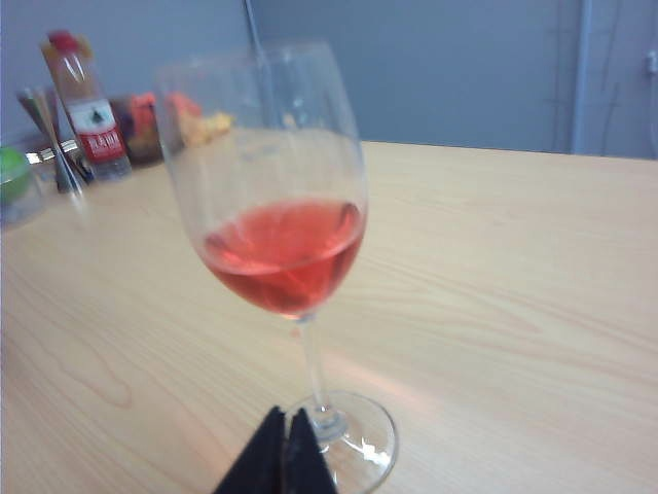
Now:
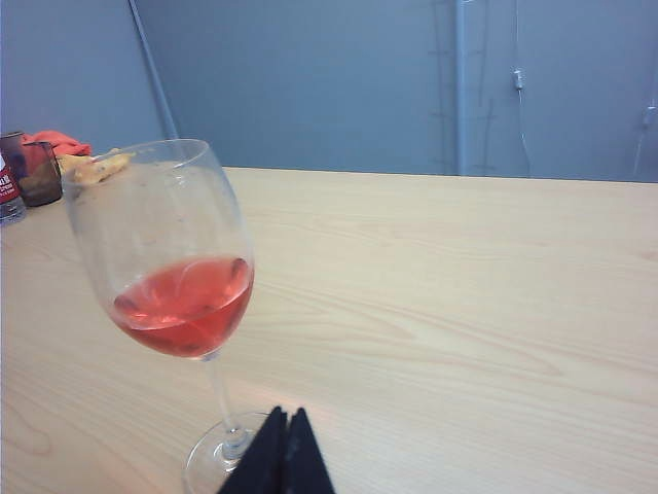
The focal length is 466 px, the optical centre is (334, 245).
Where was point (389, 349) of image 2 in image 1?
[508, 341]
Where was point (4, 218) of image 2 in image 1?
[111, 176]
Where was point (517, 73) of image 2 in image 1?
[652, 56]
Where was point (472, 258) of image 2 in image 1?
[612, 248]
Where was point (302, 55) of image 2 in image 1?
[406, 33]
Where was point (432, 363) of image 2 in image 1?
[565, 365]
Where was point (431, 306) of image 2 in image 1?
[561, 297]
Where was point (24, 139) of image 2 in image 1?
[134, 102]
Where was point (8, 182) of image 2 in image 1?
[117, 141]
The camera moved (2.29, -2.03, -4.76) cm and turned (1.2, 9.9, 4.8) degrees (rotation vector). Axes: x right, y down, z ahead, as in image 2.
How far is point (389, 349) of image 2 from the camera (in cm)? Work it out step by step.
In image 1: (508, 341)
Lens distortion: small
With the camera's turn undone = (508, 341) rotated by (-1.2, -9.9, -4.8) degrees = (429, 335)
Shift in x = 429 − 389 = 40 px
Pixels from centre = 429 − 334 = 95 px
Depth = (focal length × move right − pixels from centre × move ahead) / shift = (466 × 2.29 − 95 × (-4.76)) / 40 = (1067.14 − (-452.2)) / 40 = 1519.34 / 40 = 38.0 cm
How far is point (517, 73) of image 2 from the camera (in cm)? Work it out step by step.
In image 1: (652, 56)
Lens distortion: small
With the camera's turn undone = (652, 56) rotated by (-1.2, -9.9, -4.8) degrees = (529, 63)
Shift in x = 529 − 517 = 12 px
Pixels from centre = 529 − 334 = 195 px
Depth = (focal length × move right − pixels from centre × move ahead) / shift = (466 × 2.29 − 195 × (-4.76)) / 12 = (1067.14 − (-928.2)) / 12 = 1995.34 / 12 = 166.3 cm
